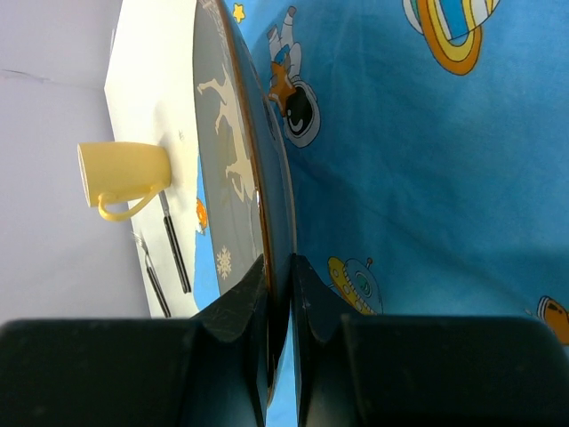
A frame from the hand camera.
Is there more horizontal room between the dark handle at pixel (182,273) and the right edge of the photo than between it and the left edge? yes
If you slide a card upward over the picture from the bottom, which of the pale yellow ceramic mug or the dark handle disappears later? the pale yellow ceramic mug
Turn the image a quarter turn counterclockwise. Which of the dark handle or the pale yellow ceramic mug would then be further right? the dark handle
